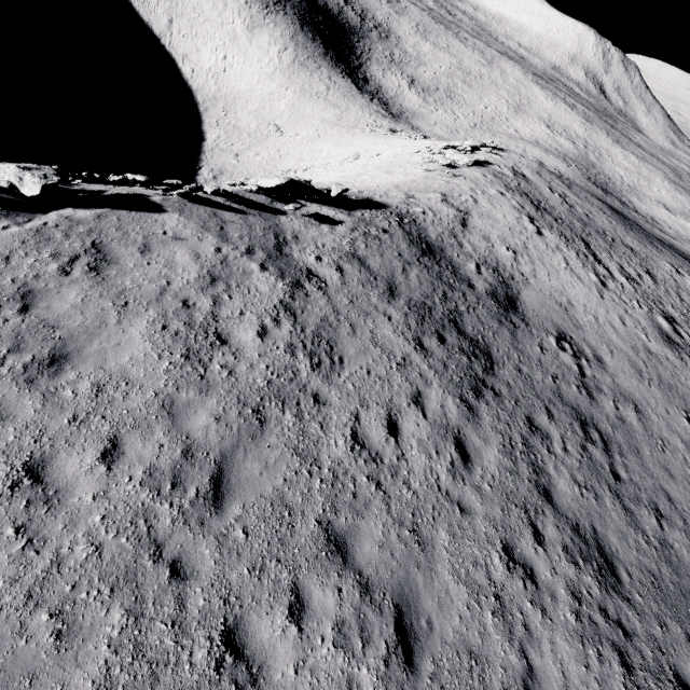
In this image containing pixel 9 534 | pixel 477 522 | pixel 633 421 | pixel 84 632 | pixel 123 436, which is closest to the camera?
pixel 84 632

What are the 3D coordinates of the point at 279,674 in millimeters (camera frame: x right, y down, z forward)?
(-958, 4837, 5066)

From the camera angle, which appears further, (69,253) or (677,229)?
(677,229)

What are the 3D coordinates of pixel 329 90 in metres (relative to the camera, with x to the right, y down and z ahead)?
(-2.87, -46.75, 63.25)

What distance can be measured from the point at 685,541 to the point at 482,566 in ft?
23.2

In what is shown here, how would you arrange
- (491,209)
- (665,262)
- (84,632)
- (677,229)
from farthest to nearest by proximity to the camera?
(677,229)
(665,262)
(491,209)
(84,632)

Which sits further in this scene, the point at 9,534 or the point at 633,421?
the point at 633,421

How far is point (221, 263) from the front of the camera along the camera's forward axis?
10.1m

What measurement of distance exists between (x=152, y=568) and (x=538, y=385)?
1158 cm

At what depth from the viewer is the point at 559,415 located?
36.2 feet

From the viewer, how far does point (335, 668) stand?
5316 millimetres

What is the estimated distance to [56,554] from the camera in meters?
5.03

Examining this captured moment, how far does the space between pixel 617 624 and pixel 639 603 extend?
1.04 metres

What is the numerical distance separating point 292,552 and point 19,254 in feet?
29.2

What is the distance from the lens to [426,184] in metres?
22.2

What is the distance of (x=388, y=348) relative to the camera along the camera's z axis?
401 inches

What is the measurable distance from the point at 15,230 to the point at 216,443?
7.33 meters

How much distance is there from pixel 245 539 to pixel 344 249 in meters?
9.91

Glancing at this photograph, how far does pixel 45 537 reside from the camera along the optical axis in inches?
201

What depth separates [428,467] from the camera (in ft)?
26.9

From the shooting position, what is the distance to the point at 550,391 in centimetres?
1164

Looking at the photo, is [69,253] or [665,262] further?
[665,262]

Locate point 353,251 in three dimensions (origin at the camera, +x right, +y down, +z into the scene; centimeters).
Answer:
(30, -347, 1284)
